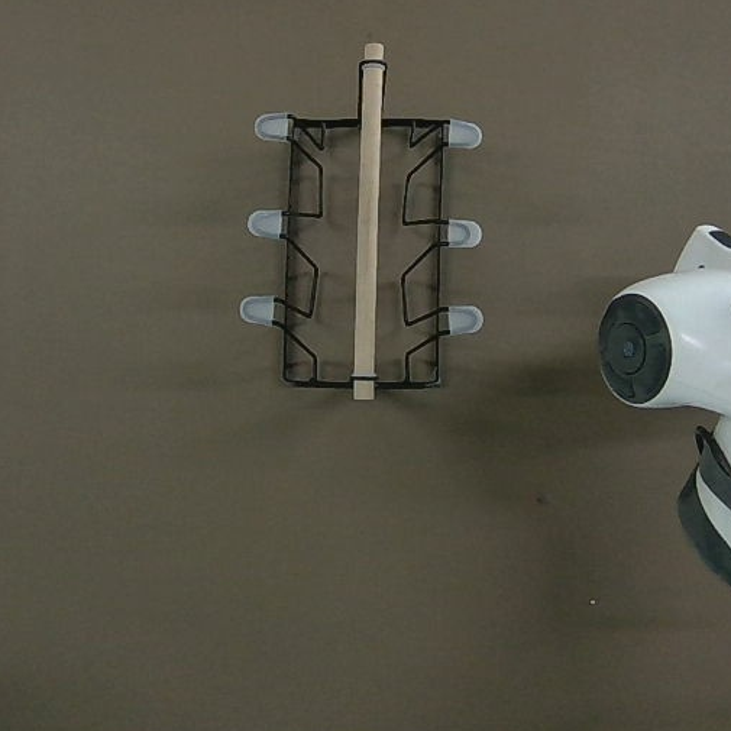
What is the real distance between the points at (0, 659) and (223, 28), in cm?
56.7
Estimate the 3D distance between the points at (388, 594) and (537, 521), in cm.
13.9
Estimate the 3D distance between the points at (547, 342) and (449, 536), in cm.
18.3
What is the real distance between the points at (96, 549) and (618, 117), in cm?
58.3
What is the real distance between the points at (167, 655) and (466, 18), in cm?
60.0
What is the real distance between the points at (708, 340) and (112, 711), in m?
0.571
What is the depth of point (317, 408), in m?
0.843
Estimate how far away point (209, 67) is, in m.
0.879
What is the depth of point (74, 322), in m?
0.848
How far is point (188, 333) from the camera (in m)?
0.849
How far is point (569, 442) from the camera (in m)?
0.841
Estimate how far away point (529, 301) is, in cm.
85.0
